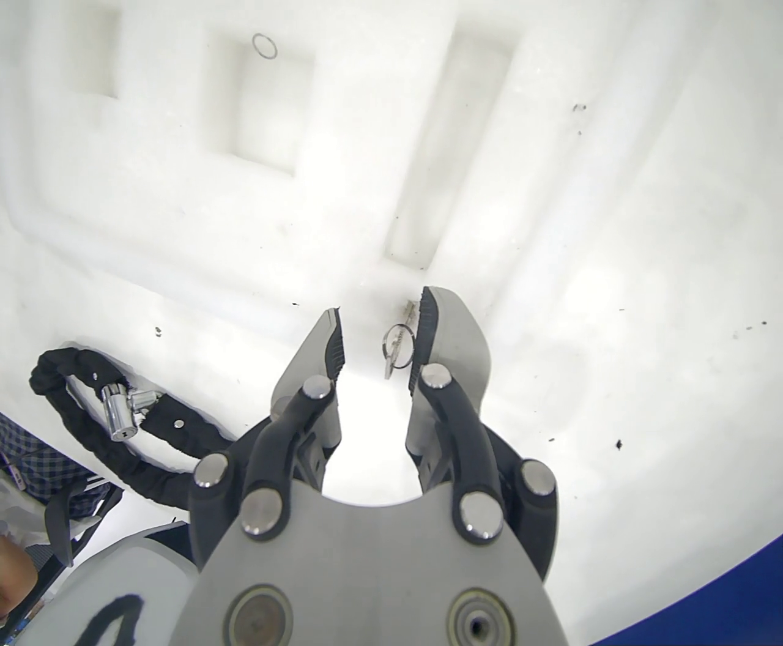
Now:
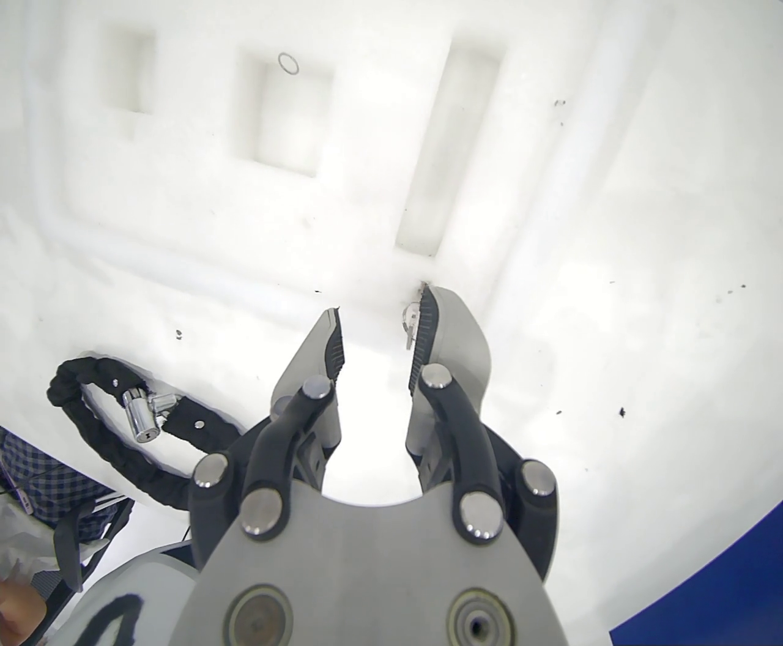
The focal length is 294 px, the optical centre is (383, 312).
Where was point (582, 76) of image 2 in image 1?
[608, 75]
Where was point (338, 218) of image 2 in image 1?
[320, 224]
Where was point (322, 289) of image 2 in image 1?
[300, 301]
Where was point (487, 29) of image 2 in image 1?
[498, 12]
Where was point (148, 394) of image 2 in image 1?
[128, 389]
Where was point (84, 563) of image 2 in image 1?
[76, 538]
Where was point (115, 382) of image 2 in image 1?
[94, 375]
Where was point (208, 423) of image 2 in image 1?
[187, 422]
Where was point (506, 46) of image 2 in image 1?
[521, 34]
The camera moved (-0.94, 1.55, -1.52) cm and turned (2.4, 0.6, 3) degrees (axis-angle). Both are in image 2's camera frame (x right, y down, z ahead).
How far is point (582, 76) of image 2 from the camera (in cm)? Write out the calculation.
In image 1: (608, 75)
Lens distortion: too large to triangulate
Depth by eye ≈ 11.1 cm
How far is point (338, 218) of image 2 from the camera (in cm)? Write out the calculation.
In image 1: (320, 224)
Lens distortion: small
With the camera's turn undone = (320, 224) rotated by (-2.4, -0.6, -3) degrees = (313, 241)
Parallax in x = 313 - 338 = -25 px
Pixels from centre = 313 - 383 = -70 px
Depth = (focal length × move right - pixels from centre × move ahead) / parallax = (294 × (-0.94) - (-70) × (-1.52)) / (-25) = (-276.36 - 106.4) / (-25) = -382.76 / (-25) = 15.3 cm
